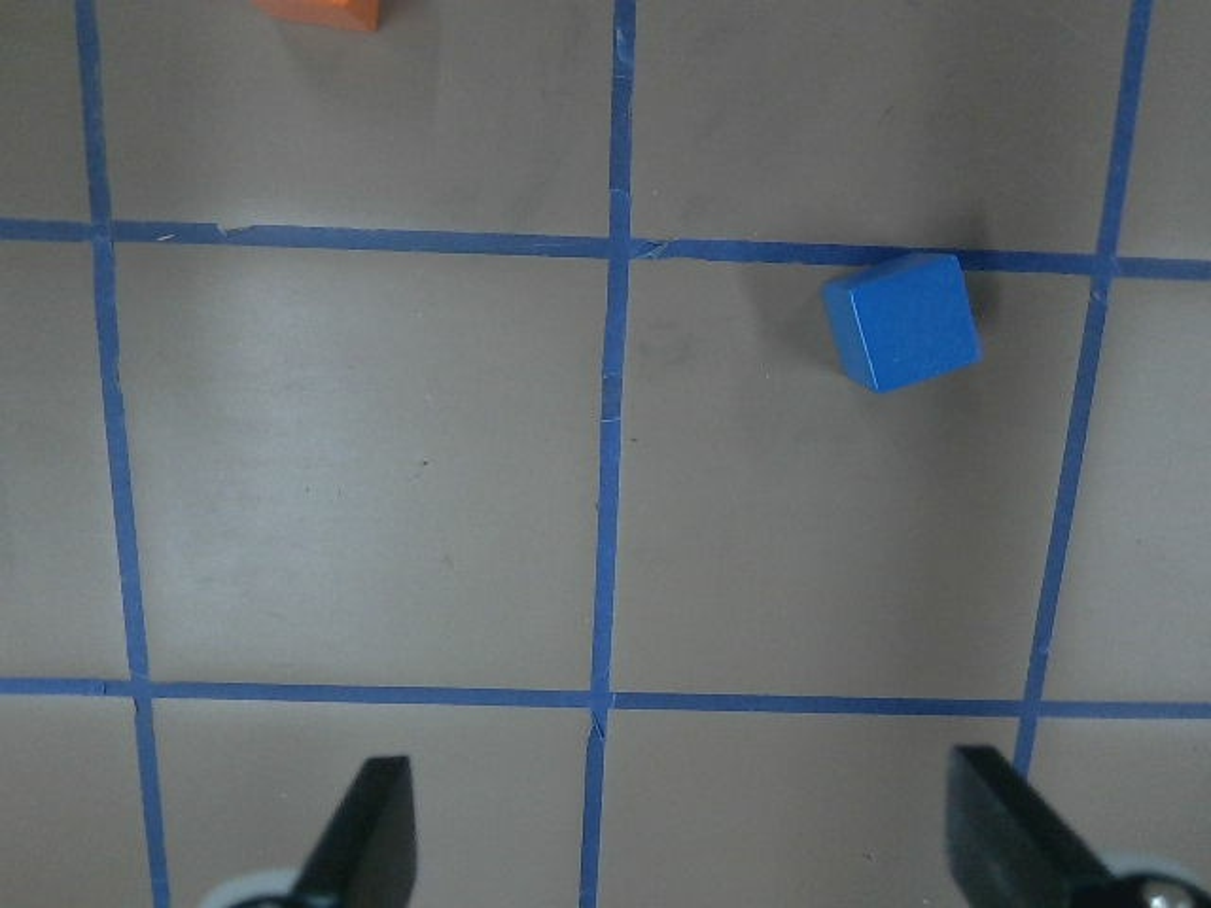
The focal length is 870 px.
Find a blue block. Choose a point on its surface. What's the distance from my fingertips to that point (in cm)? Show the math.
Where the fingertips would meet: pixel (676, 776), depth ≈ 16.0 cm
Blue block: pixel (901, 322), depth ≈ 38.4 cm
Forward = object depth − fingertip depth = 38.4 − 16.0 = 22.4 cm
Right of the fingertips ≈ 11.4 cm
Down from the fingertips ≈ -11.5 cm
Straight-line distance = √(forward² + right² + down²) = √(22.4² + 11.4² + (-11.5)²) = 27.6 cm
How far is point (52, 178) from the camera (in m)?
0.410
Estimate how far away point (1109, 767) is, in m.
0.495
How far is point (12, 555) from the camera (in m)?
0.452
